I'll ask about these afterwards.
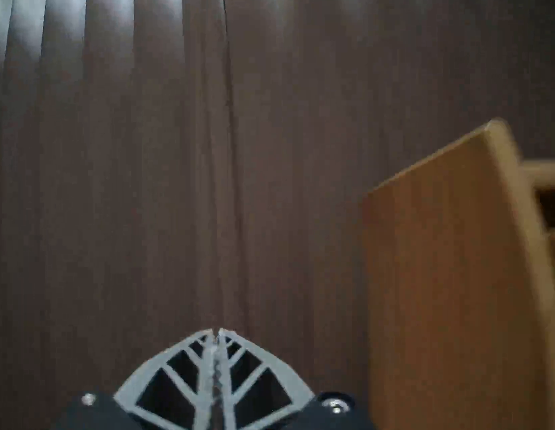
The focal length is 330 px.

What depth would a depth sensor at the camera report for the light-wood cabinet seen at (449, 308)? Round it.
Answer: About 8 in.
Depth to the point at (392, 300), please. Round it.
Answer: About 13 in.
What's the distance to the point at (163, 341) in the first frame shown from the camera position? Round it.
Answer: About 39 in.
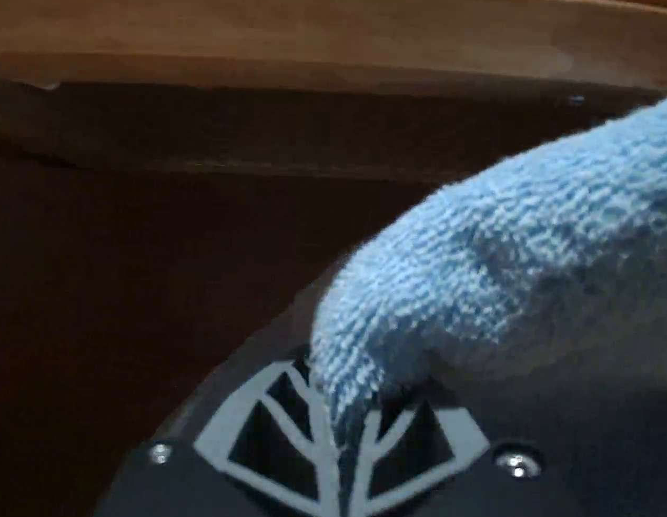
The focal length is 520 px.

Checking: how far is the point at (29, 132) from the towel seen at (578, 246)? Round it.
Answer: About 7 in.
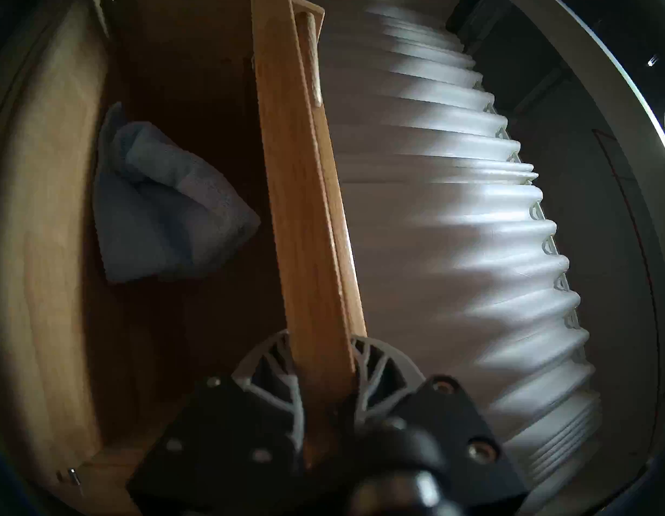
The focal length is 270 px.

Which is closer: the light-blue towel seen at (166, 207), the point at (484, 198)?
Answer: The light-blue towel seen at (166, 207).
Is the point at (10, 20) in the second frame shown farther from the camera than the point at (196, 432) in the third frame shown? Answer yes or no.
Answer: Yes.
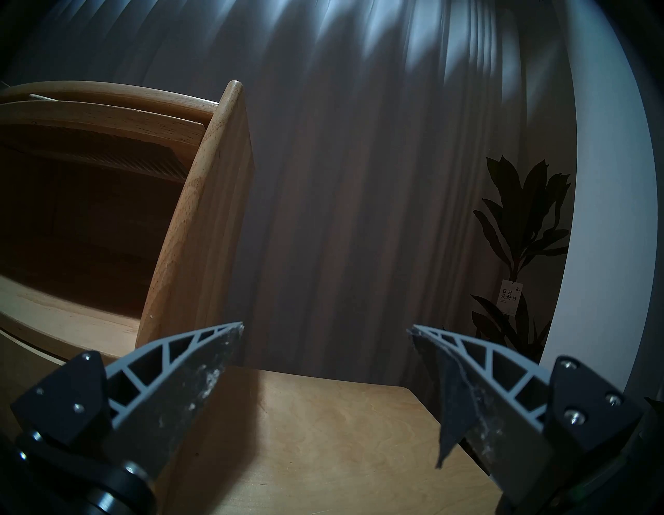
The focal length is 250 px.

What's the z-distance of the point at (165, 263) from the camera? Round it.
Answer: About 6 in.
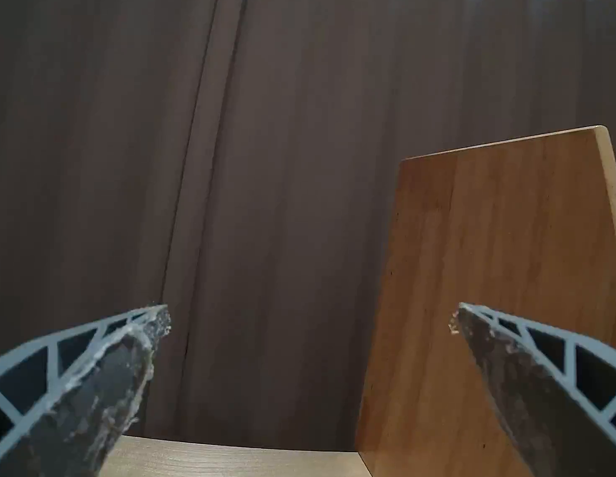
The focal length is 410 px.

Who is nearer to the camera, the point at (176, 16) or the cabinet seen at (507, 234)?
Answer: The cabinet seen at (507, 234).
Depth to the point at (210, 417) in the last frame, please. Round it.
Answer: About 41 in.
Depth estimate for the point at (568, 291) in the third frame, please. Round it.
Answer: About 58 in.
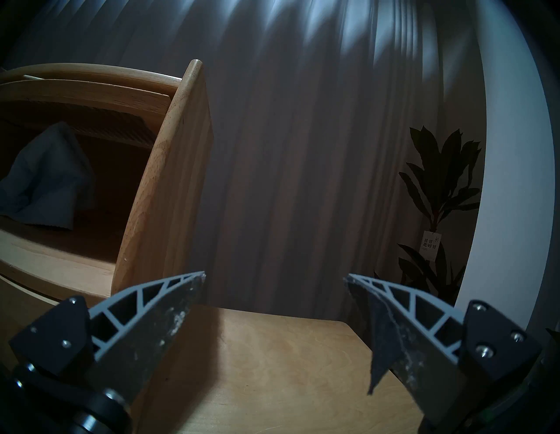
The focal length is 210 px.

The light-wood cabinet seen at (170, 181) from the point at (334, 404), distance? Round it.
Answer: About 14 in.
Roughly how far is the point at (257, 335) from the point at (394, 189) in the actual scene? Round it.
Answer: About 43 in.
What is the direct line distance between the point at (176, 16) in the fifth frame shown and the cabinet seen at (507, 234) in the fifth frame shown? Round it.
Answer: About 39 in.
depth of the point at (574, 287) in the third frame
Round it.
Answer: About 62 in.
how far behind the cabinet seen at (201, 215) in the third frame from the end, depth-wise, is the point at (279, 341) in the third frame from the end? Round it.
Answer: About 33 in.
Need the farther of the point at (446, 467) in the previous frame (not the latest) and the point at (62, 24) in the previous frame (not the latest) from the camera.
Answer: The point at (62, 24) in the previous frame (not the latest).
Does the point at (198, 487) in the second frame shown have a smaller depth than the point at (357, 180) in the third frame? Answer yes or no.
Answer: Yes.
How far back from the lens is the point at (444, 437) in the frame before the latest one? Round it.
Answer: About 14 in.
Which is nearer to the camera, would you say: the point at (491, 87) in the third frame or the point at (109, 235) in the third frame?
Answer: The point at (109, 235) in the third frame.
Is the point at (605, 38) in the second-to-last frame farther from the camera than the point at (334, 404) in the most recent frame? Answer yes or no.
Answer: Yes.
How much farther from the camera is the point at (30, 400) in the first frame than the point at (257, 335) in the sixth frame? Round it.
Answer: 25 in.
